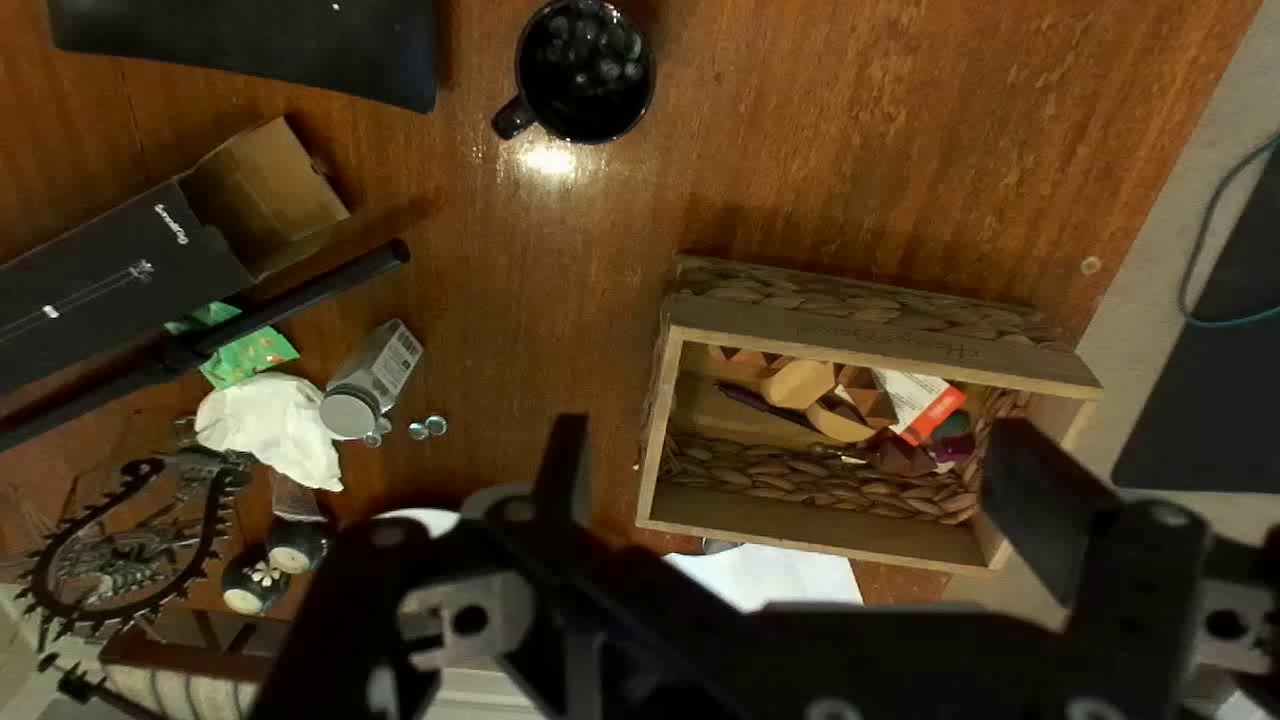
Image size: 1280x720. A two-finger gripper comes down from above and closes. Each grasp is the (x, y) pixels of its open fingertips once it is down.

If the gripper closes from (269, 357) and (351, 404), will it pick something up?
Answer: No

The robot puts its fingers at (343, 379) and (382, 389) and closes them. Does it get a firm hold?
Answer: No

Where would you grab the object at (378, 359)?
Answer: [[320, 370], [401, 414]]

